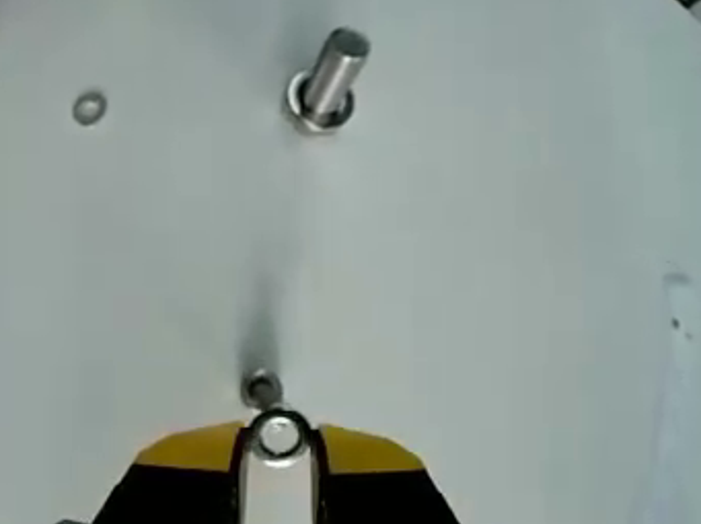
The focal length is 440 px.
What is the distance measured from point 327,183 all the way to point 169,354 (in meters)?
0.12

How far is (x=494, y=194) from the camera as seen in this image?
0.843ft

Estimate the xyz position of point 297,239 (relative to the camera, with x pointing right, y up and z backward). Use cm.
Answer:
(-2.6, 1.1, -21.4)

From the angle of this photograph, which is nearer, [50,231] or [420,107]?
[50,231]

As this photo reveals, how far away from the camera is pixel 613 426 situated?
271mm

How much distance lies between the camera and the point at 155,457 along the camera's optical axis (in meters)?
0.08

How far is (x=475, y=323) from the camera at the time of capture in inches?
9.43

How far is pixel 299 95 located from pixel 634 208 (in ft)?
0.94

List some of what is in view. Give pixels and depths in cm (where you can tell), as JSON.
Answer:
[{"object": "loose washer", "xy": [91, 107], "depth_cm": 18.9}, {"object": "large bolt", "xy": [325, 77], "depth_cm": 18.3}, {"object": "small bolt", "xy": [264, 391], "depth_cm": 18.9}, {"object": "small washer", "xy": [284, 438]}]

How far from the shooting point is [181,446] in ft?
0.28

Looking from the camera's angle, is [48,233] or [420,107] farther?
[420,107]

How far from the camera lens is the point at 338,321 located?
21.4 centimetres

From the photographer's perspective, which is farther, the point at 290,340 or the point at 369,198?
the point at 369,198

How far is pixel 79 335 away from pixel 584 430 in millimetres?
318

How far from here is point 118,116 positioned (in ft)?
0.63

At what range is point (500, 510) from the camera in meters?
0.23

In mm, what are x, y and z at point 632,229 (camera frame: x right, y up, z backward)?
(233, 22, -303)

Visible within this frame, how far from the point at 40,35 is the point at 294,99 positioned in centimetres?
16.2
